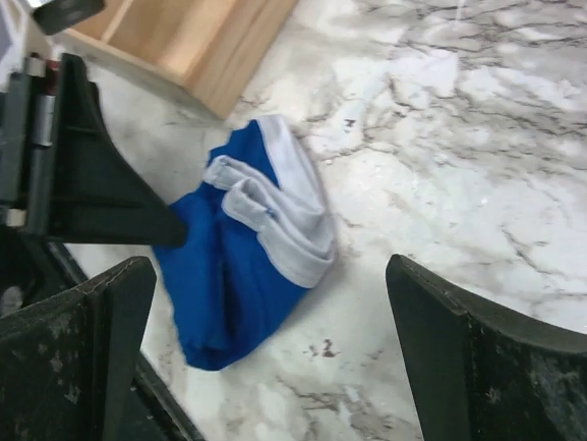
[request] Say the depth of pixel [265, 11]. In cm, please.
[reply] roughly 28.2 cm
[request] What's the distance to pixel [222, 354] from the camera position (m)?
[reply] roughly 0.231 m
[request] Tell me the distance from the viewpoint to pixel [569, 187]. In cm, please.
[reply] roughly 19.0 cm
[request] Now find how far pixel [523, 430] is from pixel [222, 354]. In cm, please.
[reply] roughly 18.7 cm
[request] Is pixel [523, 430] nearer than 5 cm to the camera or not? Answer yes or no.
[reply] no
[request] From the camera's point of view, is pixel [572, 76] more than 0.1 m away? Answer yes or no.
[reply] yes
